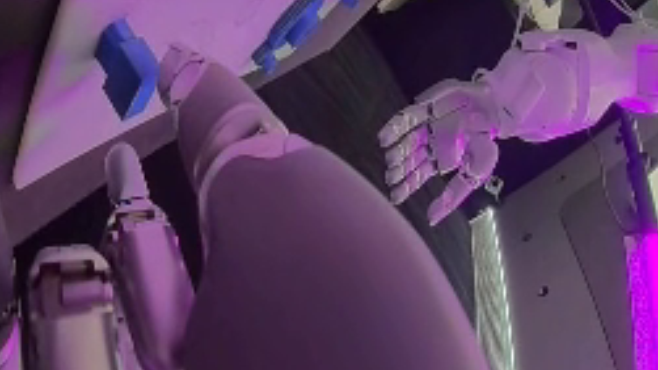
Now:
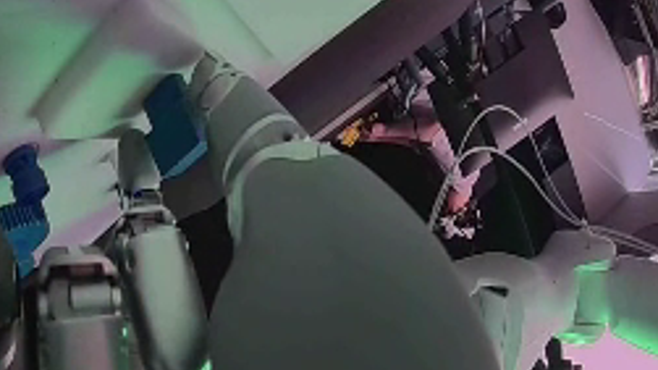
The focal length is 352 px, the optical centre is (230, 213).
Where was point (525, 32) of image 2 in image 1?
out of view
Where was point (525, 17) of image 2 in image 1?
out of view
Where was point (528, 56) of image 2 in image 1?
out of view
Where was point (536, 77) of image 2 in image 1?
out of view
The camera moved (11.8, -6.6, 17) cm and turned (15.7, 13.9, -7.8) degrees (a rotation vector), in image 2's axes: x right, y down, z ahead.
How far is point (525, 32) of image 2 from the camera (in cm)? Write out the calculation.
Match in image 1: out of view, so can't triangulate
Depth: about 99.2 cm
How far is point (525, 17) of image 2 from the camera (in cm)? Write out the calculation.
Match in image 1: out of view, so can't triangulate
Depth: about 97.8 cm
